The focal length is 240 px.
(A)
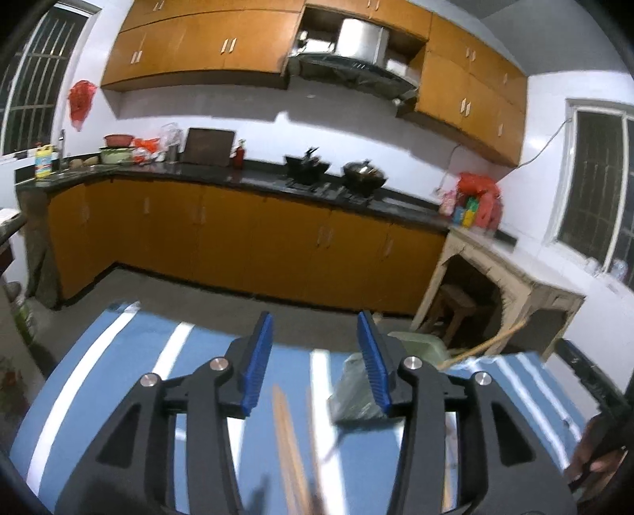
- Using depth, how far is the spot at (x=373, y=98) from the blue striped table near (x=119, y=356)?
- Around 2.11 metres.
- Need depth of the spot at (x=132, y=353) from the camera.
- Around 0.31 metres.
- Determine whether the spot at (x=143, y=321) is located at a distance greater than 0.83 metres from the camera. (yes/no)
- No.
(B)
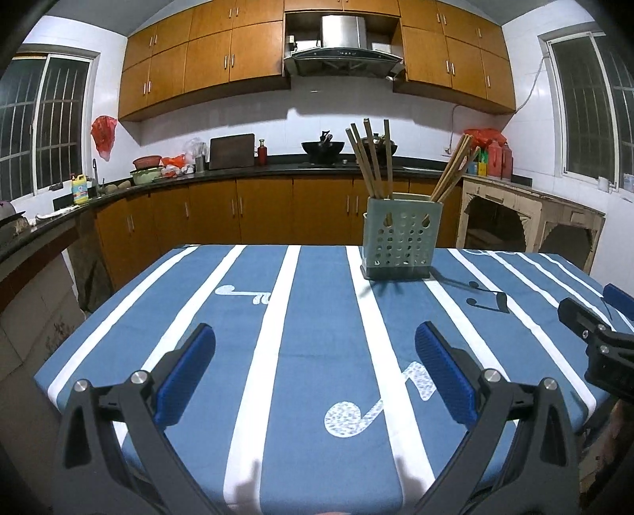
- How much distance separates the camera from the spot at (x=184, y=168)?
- Around 1.90 metres.
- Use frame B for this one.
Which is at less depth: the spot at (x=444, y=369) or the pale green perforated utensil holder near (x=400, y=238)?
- The spot at (x=444, y=369).
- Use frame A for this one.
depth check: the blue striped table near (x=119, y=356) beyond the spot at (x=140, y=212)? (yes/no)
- No.
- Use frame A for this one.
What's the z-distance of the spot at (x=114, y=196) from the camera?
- Around 1.21 metres.
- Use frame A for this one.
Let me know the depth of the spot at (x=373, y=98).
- Around 1.60 metres.
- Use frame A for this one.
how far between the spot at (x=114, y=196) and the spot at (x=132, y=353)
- Around 1.54 metres.
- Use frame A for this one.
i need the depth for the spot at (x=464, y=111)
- Around 1.30 metres.
